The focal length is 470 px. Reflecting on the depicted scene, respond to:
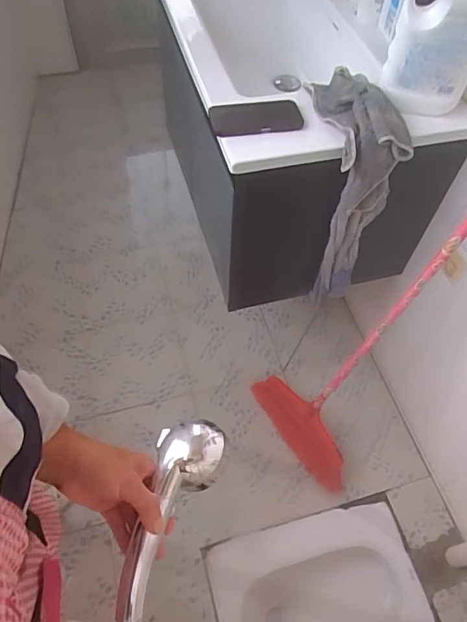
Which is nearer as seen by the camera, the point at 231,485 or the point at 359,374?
the point at 231,485

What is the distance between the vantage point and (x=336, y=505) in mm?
1308

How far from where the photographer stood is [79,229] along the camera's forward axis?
6.021ft

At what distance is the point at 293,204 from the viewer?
35.98 inches

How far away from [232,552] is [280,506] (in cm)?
17.8

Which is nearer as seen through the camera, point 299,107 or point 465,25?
point 465,25

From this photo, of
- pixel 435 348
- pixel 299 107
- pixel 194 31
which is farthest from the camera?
pixel 435 348

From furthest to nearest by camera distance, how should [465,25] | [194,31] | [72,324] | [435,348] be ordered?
[72,324] → [435,348] → [194,31] → [465,25]

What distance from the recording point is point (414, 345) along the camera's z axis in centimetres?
131.6

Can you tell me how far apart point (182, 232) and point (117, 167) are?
0.430m

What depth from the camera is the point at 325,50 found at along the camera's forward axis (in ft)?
4.320

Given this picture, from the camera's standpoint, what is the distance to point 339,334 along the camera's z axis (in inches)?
61.24

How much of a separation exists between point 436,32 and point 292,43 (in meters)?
0.699

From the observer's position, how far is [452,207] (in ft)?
3.524

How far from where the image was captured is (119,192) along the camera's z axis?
6.410 feet

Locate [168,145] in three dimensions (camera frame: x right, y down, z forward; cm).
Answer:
(-33.4, -85.9, 242.1)

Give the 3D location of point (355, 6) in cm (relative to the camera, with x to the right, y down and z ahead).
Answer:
(29.2, -72.6, 111.4)

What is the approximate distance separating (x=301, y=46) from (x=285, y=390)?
1.007 m

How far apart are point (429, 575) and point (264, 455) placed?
52.1 cm

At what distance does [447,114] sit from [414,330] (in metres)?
0.607

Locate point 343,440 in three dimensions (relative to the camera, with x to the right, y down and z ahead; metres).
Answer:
(0.330, 0.389, 1.403)

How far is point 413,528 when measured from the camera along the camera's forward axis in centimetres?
127.3

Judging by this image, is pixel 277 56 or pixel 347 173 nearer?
pixel 347 173
